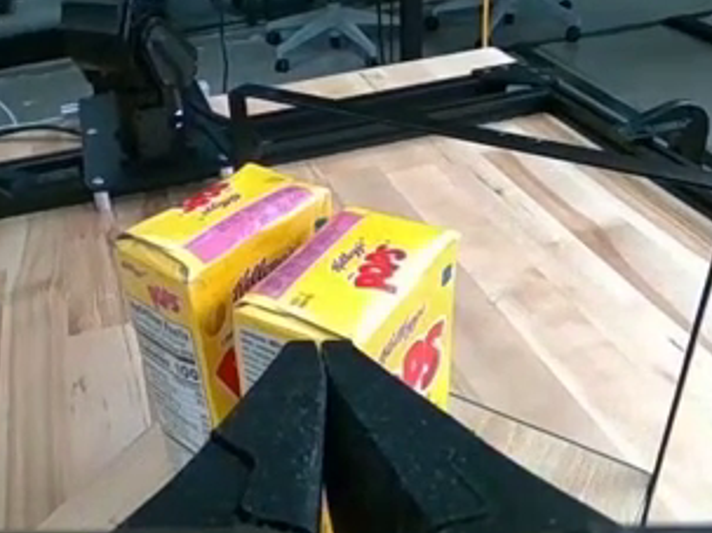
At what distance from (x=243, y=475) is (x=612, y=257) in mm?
507

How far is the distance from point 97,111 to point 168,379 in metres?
0.50

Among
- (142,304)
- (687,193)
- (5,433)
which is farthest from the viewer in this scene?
(687,193)

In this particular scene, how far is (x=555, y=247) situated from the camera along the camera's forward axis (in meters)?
0.55

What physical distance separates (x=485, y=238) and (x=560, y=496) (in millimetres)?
503

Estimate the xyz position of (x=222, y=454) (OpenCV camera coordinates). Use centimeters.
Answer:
(-1.2, 1.7, 6.9)

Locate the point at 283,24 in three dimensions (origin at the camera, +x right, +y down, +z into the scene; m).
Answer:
(-0.346, -1.132, 3.501)

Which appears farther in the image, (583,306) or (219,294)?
(583,306)

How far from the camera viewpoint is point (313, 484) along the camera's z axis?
66 millimetres

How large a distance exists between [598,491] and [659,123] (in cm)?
41.0

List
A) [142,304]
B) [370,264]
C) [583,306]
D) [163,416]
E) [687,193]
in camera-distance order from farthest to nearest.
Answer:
[687,193] > [583,306] > [163,416] > [142,304] > [370,264]

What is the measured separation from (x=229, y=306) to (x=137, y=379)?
0.21m

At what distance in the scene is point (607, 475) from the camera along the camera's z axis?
1.074ft

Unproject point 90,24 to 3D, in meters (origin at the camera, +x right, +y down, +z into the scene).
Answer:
(-0.202, -0.184, 0.550)

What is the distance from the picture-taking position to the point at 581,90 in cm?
72.6

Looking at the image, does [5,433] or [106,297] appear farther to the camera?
[106,297]

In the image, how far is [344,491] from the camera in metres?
0.09

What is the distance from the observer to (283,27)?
3502 mm

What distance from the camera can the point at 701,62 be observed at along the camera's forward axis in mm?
3274

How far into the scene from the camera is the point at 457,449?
0.07 metres

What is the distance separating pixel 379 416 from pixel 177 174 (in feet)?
1.90

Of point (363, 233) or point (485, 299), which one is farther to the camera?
point (485, 299)

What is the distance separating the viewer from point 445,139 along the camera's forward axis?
2.303 ft
